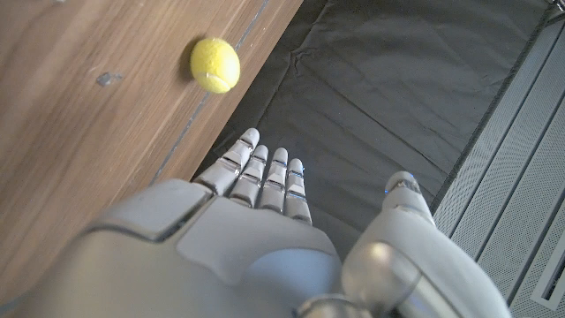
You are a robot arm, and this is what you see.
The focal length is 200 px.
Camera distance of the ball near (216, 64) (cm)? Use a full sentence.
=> The depth of the ball near (216, 64) is 25 centimeters.
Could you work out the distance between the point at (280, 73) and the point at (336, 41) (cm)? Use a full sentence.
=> distance from the point at (280, 73) to the point at (336, 41) is roughly 22 centimeters
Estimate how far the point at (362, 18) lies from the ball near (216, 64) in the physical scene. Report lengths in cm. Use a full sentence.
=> The distance of the ball near (216, 64) from the point at (362, 18) is about 64 centimeters.
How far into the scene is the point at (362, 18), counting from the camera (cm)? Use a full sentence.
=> Seen from the camera, the point at (362, 18) lies at a depth of 67 centimeters.
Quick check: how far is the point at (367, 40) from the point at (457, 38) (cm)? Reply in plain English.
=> Straight-line distance, the point at (367, 40) to the point at (457, 38): 35 centimeters.
